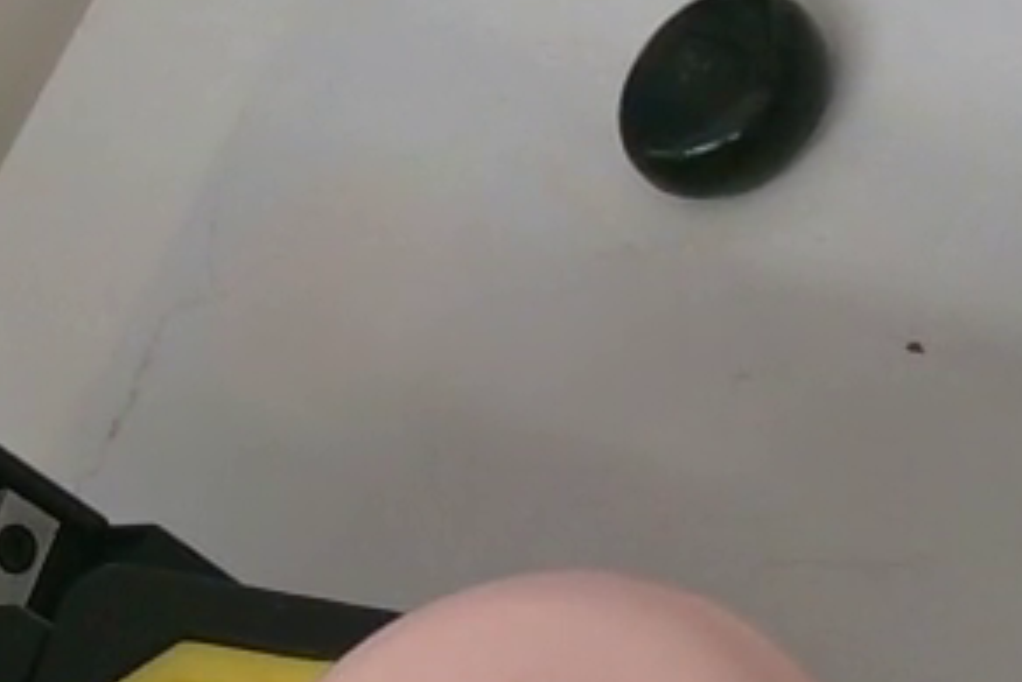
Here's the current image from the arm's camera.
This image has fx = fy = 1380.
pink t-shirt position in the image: No pink t-shirt in this image
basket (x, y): Not visible
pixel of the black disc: (729, 85)
